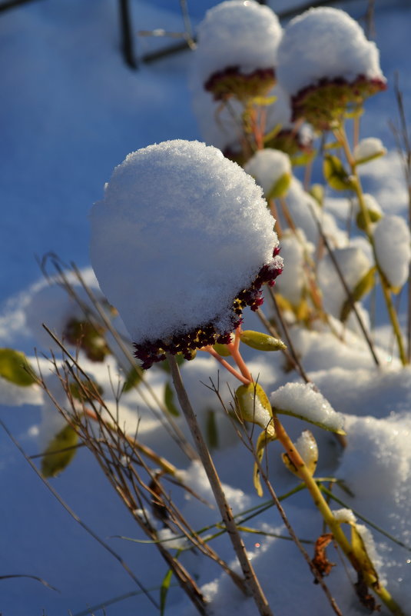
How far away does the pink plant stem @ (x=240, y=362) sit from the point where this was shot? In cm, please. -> Roughly 47.0 centimetres from the viewpoint.
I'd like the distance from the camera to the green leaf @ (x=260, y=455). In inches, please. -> About 19.2 inches from the camera.
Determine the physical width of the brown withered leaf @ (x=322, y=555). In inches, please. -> 0.5 inches
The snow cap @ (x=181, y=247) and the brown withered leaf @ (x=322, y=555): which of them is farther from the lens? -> The brown withered leaf is deeper.
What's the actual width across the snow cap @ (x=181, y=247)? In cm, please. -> Roughly 10.2 centimetres.
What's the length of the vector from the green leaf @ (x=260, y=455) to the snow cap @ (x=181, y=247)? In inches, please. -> The distance is about 5.1 inches.
